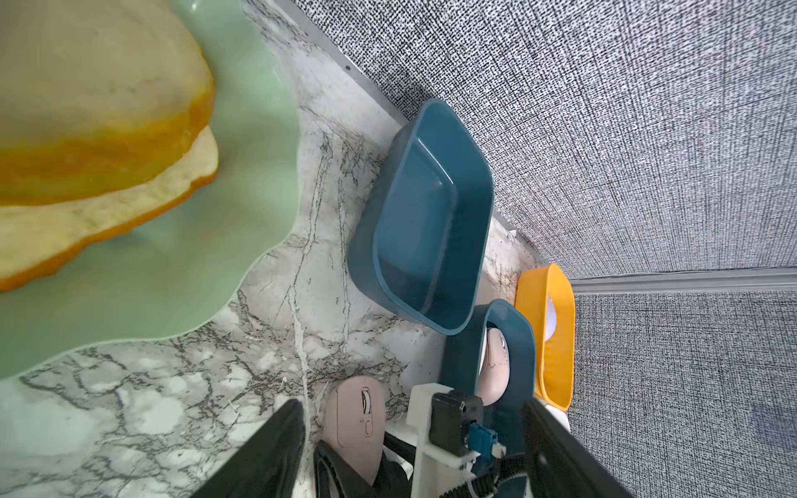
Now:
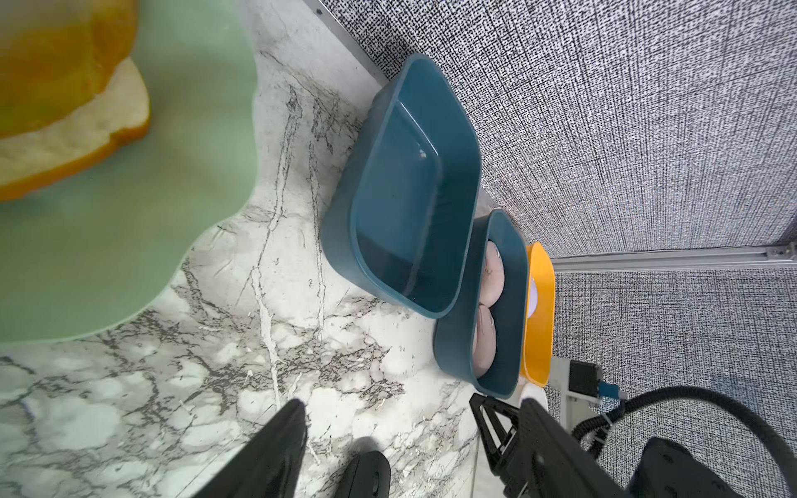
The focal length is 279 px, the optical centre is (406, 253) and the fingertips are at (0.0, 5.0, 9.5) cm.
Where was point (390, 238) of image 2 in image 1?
[409, 260]
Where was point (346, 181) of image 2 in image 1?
[369, 210]
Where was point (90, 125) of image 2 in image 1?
[178, 176]
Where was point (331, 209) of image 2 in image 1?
[355, 235]
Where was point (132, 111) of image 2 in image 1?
[206, 163]
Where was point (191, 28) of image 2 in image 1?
[252, 100]
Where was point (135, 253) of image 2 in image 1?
[205, 274]
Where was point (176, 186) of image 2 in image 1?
[236, 220]
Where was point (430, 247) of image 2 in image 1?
[445, 268]
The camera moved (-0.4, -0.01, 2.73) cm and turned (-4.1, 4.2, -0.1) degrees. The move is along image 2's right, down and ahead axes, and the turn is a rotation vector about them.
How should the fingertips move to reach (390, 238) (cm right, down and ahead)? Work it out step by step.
Match in image 1: (409, 260)
Lens distortion: small
With the camera's turn undone = (409, 260) rotated by (4.1, -4.2, 0.1) degrees = (389, 240)
Disparity in y = 240 - 238 = 2 px, too small to triangulate
Depth by eye ≈ 32.1 cm
Right of the camera = (x - centre x) * depth / focal length = (390 - 406) * 32.1 / 279 = -1.8 cm
Down from the camera = (y - centre y) * depth / focal length = (238 - 253) * 32.1 / 279 = -1.7 cm
Offset = (right, down, depth) - fingertips = (-1.8, -1.7, 32.1) - (0.0, 5.0, 9.5) = (-1.8, -6.7, 22.6) cm
Between the fingers? no
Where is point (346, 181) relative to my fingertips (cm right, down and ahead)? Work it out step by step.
Match in image 1: (369, 210)
Lens distortion: small
With the camera's turn undone = (369, 210) rotated by (4.1, -4.2, 0.1) degrees = (347, 189)
Disparity in y = 189 - 181 = 8 px, too small to triangulate
Depth by eye ≈ 23.7 cm
Right of the camera ≈ -5.1 cm
Down from the camera ≈ -5.7 cm
Offset = (right, down, depth) - fingertips = (-5.1, -5.7, 23.7) - (0.0, 5.0, 9.5) = (-5.1, -10.7, 14.2) cm
Between the fingers? no
